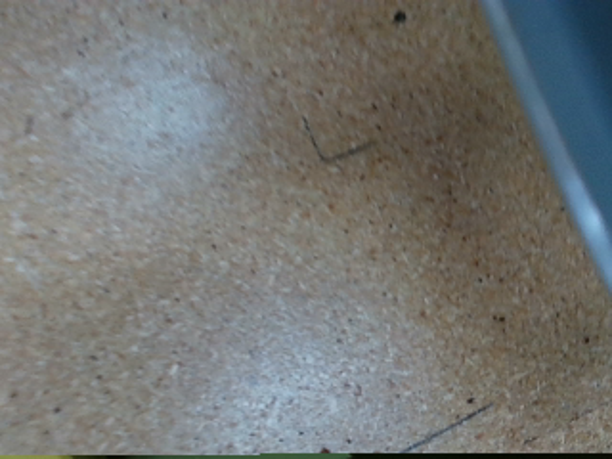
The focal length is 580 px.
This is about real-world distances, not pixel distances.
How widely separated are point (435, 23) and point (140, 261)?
0.370 feet

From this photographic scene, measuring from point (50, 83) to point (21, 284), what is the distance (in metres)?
0.058

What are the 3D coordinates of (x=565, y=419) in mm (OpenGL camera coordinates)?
(72, -55, -169)

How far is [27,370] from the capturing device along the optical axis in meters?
0.160

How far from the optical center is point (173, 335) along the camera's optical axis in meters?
0.164

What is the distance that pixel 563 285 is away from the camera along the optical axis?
174 millimetres

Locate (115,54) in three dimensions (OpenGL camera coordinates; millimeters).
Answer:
(-58, 50, -172)

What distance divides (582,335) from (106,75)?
0.519 feet

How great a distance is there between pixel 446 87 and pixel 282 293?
80 millimetres

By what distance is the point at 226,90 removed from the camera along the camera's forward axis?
17.3cm

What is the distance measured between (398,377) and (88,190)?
103 millimetres

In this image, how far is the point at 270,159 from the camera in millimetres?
172

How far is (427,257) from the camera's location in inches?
6.77

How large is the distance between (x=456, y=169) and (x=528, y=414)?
74mm

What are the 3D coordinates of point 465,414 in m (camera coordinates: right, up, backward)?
(0.043, -0.053, -0.168)

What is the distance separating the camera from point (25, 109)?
6.62 inches

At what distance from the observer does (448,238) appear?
0.173 metres

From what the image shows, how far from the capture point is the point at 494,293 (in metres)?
0.172
